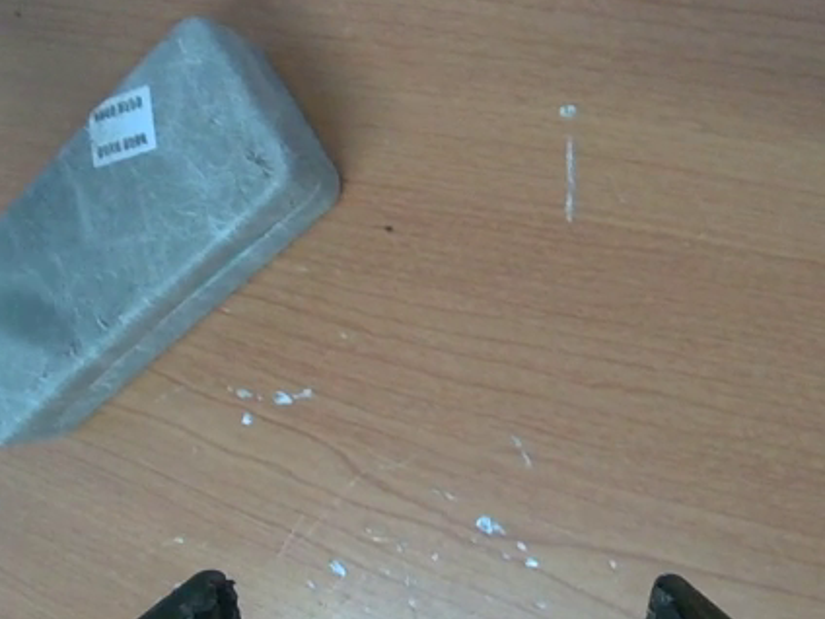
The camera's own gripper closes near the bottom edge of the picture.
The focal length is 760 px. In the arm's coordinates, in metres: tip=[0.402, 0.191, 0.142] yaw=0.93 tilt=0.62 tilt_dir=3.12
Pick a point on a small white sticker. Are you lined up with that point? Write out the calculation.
Small white sticker: pixel (123, 121)
Going straight down, the gripper lands at: (619, 460)
Error right in the image ≈ -0.144 m
Error up in the image ≈ 0.105 m
Image right, in the arm's axes = (cos(yaw), sin(yaw)) = (cos(0.93), sin(0.93)) = (0.598, 0.802)
Image up, in the arm's axes = (-sin(yaw), cos(yaw)) = (-0.802, 0.598)
Move = error right × image right + error up × image up = -0.144 × (0.598, 0.802) + 0.105 × (-0.802, 0.598) = (-0.170, -0.053) m
Target = tip + move = (0.402, 0.191) + (-0.170, -0.053) = (0.232, 0.138) m
Distance to move = √((-0.170)² + (-0.053)²) = 0.178 m
Lined up (within 0.02 m)? 0.178 ≥ 0.02, so no
